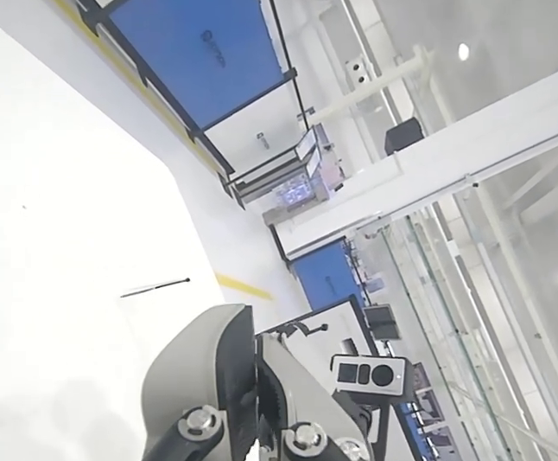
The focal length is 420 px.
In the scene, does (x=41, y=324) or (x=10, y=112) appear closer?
(x=41, y=324)

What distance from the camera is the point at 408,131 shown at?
12.282 ft

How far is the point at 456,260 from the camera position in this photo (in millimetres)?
4539

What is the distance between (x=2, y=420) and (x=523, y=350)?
15.852ft

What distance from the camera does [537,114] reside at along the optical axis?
2924 mm

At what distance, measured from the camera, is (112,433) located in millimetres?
281

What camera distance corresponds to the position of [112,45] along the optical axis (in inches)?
104.10

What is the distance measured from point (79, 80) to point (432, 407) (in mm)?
4541

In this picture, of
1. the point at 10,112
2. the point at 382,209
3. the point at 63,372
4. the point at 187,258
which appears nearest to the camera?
the point at 63,372

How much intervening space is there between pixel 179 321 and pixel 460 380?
477.5cm

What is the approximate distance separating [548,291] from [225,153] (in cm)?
329.0

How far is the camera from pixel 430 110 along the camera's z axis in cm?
448.9

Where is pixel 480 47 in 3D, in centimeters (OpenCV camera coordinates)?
(169.4, -148.8, 392.9)

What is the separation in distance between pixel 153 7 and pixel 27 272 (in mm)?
2437

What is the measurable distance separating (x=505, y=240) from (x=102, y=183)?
173.40 inches

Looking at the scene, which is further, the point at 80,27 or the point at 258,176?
the point at 258,176

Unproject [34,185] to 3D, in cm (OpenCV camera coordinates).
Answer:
(-22.4, -4.0, 36.5)

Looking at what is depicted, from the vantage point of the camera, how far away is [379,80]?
4.296m

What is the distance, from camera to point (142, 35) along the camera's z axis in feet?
8.146

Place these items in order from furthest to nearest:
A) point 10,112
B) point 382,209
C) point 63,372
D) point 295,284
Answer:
1. point 295,284
2. point 382,209
3. point 10,112
4. point 63,372

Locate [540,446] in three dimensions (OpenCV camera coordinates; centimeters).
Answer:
(279.3, 225.0, 387.0)

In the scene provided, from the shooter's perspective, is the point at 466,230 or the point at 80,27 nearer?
the point at 80,27

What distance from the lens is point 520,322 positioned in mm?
4075
